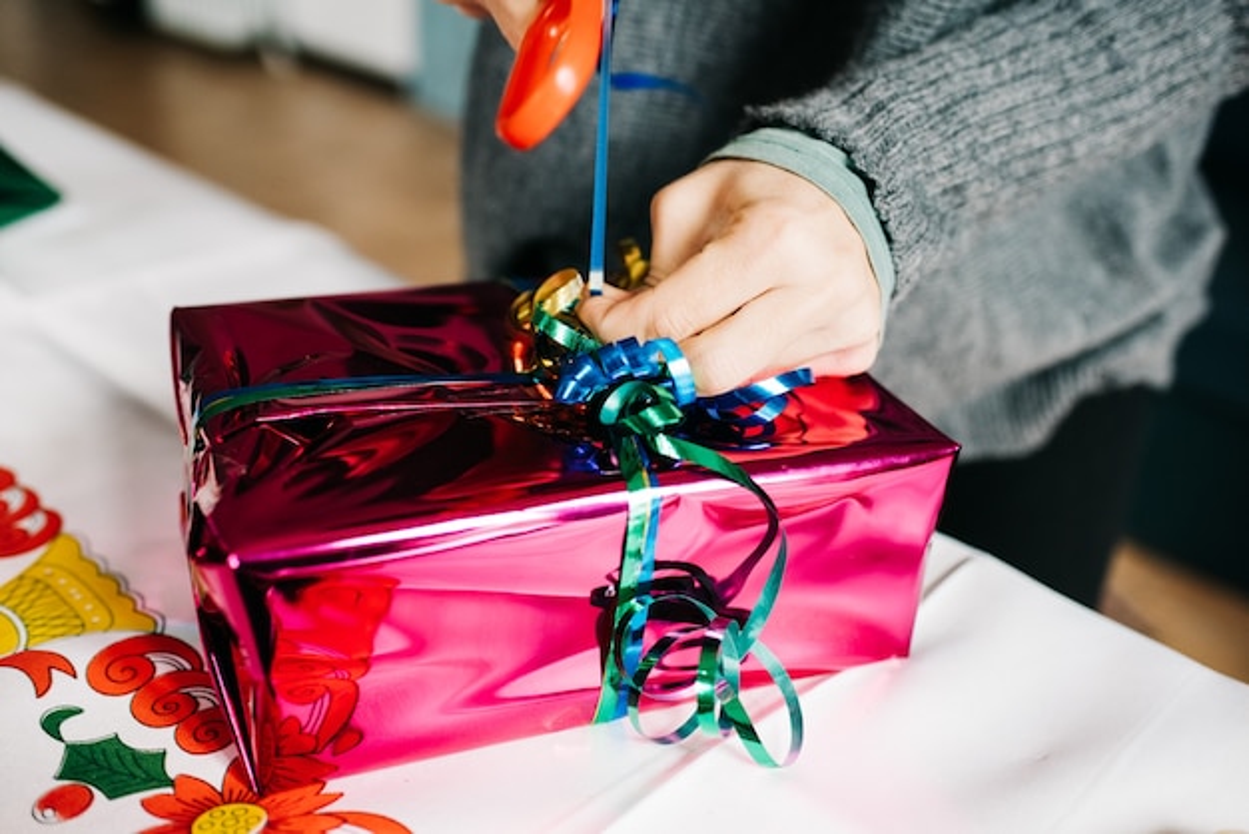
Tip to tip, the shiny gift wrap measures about 250 millimeters.
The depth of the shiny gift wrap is 574 millimeters.
